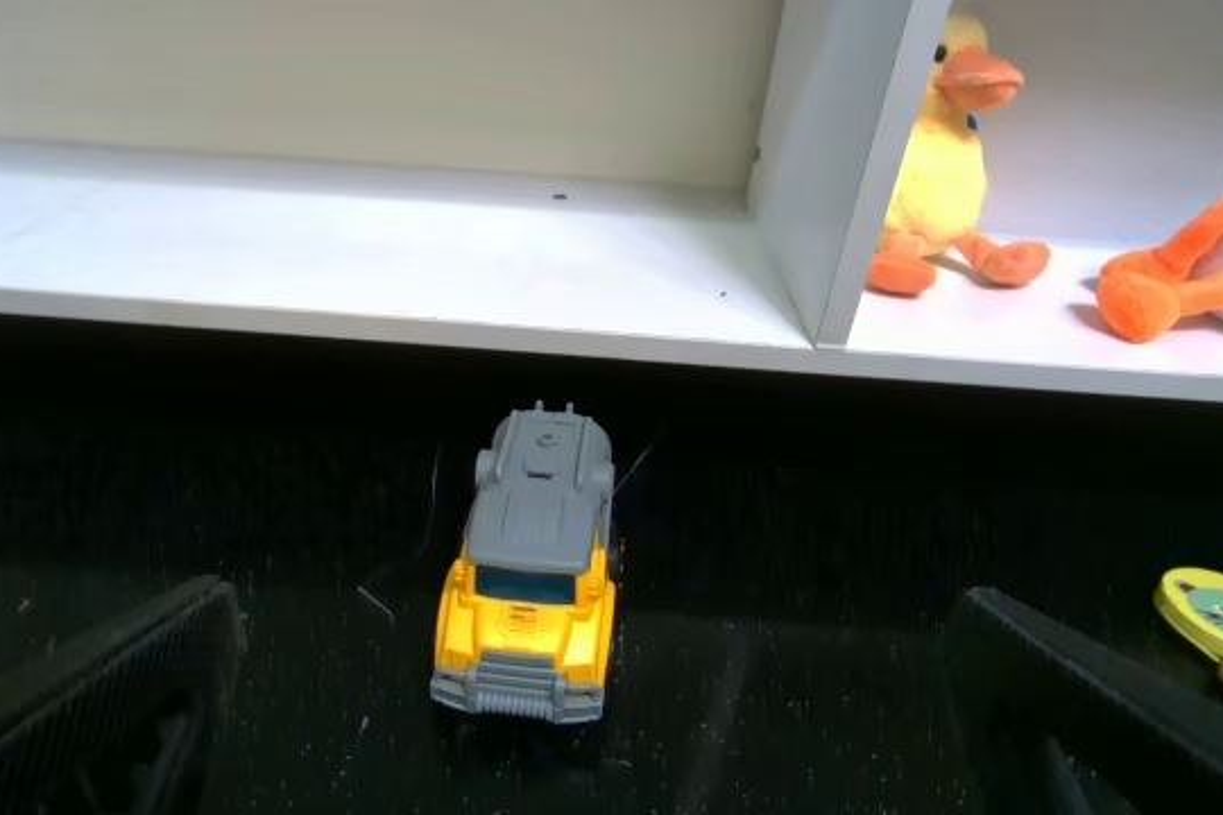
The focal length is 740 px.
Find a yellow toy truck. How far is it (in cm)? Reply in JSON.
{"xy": [526, 610], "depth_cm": 23.5}
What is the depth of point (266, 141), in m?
0.45
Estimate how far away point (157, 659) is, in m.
0.08
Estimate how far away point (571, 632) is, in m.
0.23
